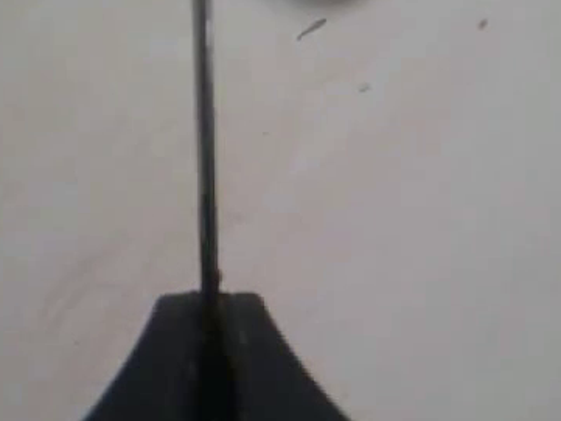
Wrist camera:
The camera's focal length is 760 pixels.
Could you estimate how far pixel column 390, row 78 is from the camera? Answer in centimetres.
Roughly 30.7 cm
Tell me how far it is between pixel column 254, row 121 and pixel column 348, row 249. Answer in centimetres.
Roughly 6.3 cm
Pixel column 390, row 78 to pixel column 39, row 266, how far? Answer in centimetres.
Roughly 15.5 cm
What depth does the camera see pixel column 491, row 372 at? Answer in centimetres.
Roughly 32.5 cm
Please tell me the depth of pixel column 348, row 249 as seen from the camera. Answer in centimetres.
Roughly 30.9 cm
What depth would a depth sensor at the camera report for pixel column 331, row 249? Answer in centimetres.
Roughly 30.8 cm
Say the depth of pixel column 140, row 277. Answer in centimetres.
Roughly 29.4 cm
In the actual world, pixel column 140, row 277 is how far from pixel column 331, row 249? Answer in centimetres.
Roughly 7.6 cm
